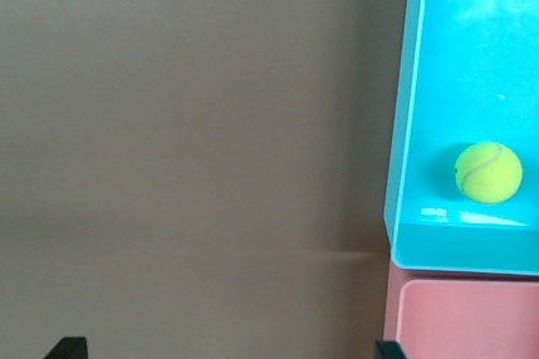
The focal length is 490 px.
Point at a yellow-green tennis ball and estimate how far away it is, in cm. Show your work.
Location: (488, 173)
Opposite edges: (489, 142), (489, 203)
Span in pixels = 203 - 142 = 61 px
Physical span ≈ 6.4 cm
Depth = focal length * physical span / span in pixels = 490 * 6.4 / 61 = 51.4 cm
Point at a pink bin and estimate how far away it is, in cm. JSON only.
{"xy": [515, 354], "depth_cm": 59.6}
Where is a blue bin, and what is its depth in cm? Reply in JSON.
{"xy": [405, 123], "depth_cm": 45.5}
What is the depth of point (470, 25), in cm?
50.4
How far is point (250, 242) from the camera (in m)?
0.575
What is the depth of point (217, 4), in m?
0.510
